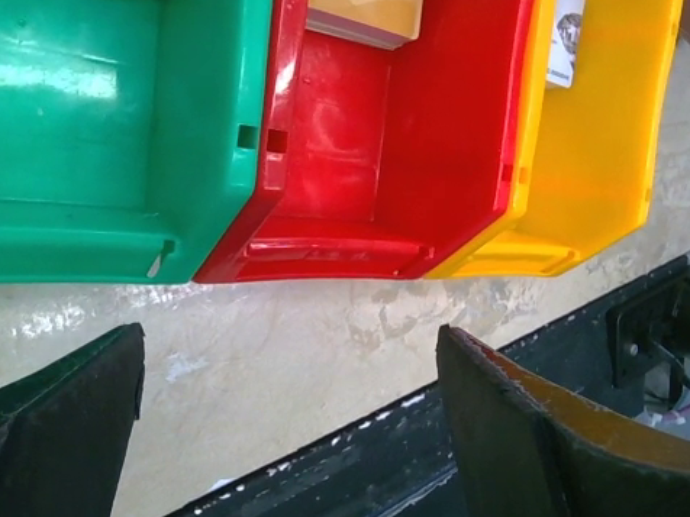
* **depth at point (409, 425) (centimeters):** 34.6
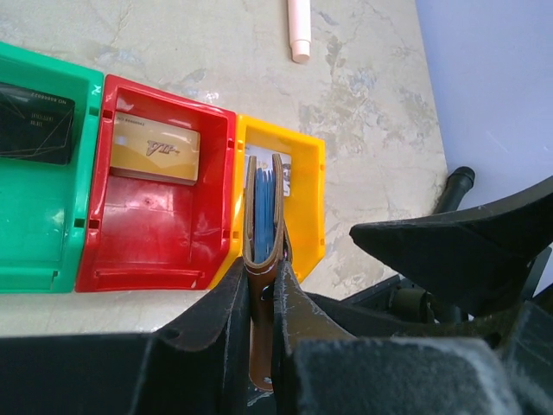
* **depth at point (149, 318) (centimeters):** 34.4
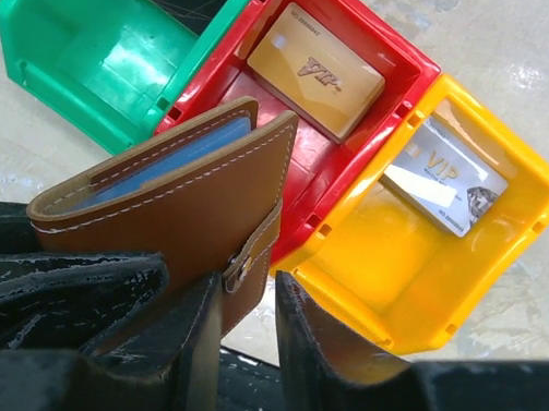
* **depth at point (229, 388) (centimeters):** 37.2
